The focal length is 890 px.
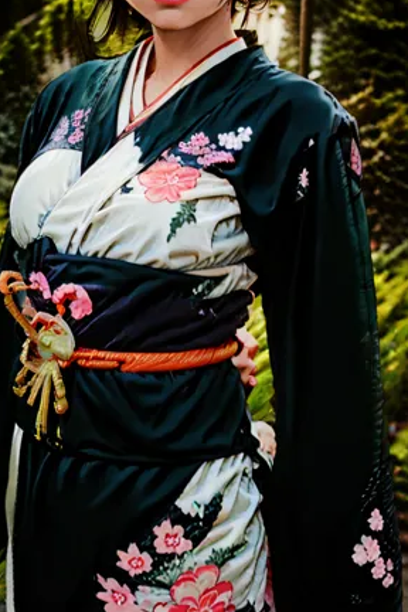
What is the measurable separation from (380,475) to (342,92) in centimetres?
280

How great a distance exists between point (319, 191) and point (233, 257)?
137mm

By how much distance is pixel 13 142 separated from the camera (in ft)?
11.8

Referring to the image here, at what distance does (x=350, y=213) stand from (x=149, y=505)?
0.42 m

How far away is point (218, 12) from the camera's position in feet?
3.79

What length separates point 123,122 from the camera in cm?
115

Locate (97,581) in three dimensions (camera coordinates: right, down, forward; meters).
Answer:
(-0.13, 0.33, 1.10)

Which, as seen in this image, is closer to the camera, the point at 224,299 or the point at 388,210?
the point at 224,299

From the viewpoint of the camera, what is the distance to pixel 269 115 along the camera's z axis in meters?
1.05

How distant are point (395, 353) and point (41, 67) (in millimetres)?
1827

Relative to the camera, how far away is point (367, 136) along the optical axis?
365 centimetres

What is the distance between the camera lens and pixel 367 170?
3647 mm

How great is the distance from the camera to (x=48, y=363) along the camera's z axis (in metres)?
1.11

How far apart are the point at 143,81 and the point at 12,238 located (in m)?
0.30

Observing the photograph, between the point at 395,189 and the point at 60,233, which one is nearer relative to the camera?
the point at 60,233

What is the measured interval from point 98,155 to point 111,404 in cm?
32

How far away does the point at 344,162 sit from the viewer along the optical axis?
105cm

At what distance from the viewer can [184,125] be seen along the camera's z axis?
1.08 meters

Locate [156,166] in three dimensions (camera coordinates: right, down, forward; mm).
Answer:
(-57, -169, 1064)

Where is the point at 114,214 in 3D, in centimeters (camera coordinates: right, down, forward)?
(-11, -11, 106)

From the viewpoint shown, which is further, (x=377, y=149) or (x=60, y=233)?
(x=377, y=149)
